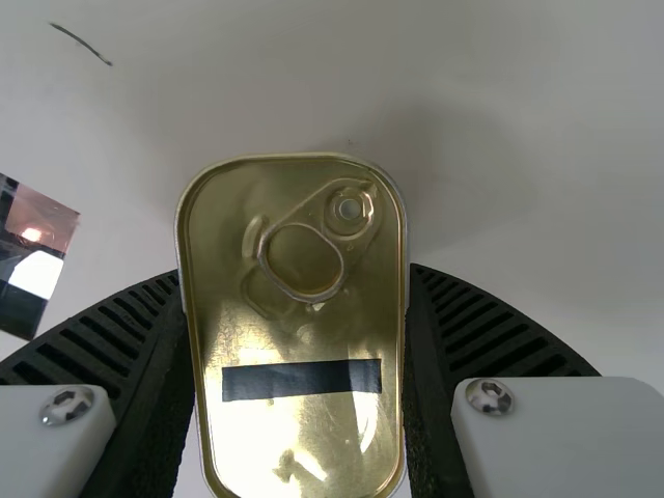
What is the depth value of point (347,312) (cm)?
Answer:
Approximately 10.0 centimetres.
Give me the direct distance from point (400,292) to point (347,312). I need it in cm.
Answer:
Roughly 1.4 centimetres in a straight line.
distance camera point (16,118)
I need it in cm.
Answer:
14.5 centimetres from the camera.
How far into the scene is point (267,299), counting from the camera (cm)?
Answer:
Roughly 9.8 centimetres from the viewpoint.
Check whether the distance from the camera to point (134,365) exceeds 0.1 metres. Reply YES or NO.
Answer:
NO
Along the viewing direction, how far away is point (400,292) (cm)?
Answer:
Approximately 10.0 centimetres.
